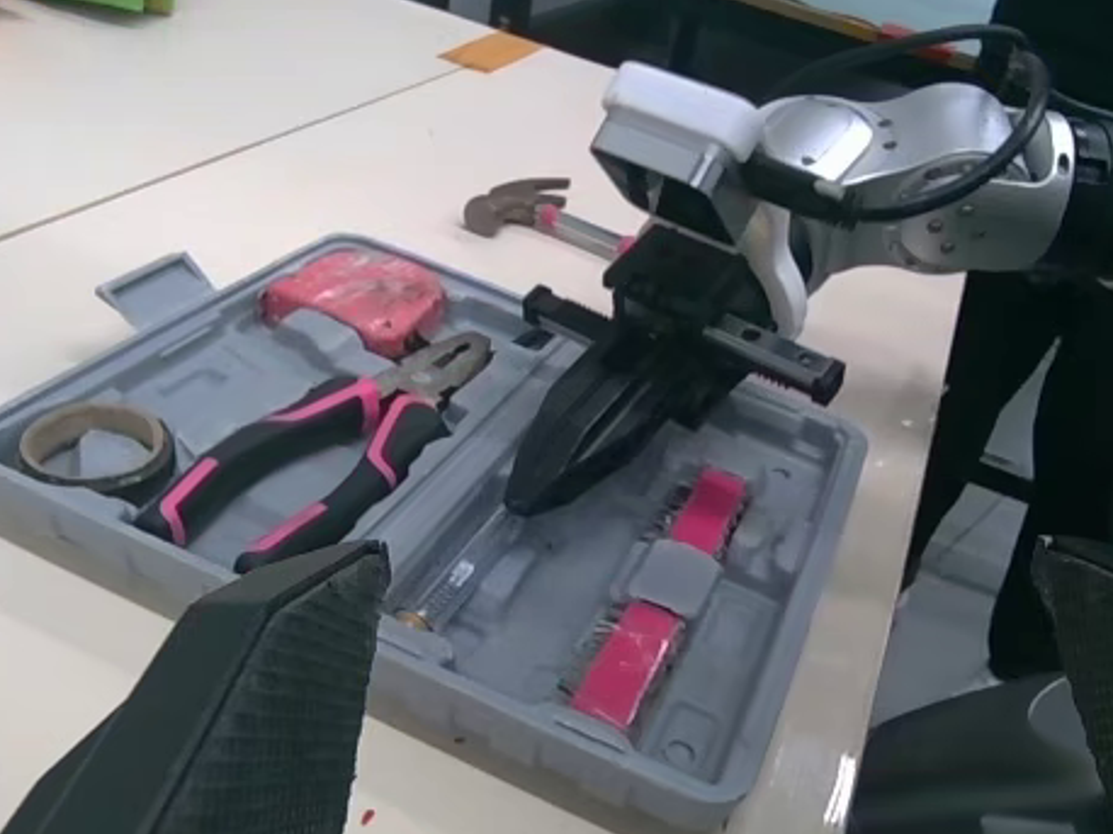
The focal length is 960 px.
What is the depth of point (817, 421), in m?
0.374
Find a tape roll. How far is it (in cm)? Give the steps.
Position in the image: (59, 429)
Edges: (25, 431), (174, 463)
Size in the image = √((174 − 25)² + (463 − 431)²) = 152 px
Physical size ≈ 4.3 cm
Depth = focal length × physical size ÷ size in the image = 960 × 4.3 ÷ 152 = 27.2 cm
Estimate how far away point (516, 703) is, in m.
0.234
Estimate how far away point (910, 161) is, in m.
0.332
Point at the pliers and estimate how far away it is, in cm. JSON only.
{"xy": [394, 409], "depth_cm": 31.8}
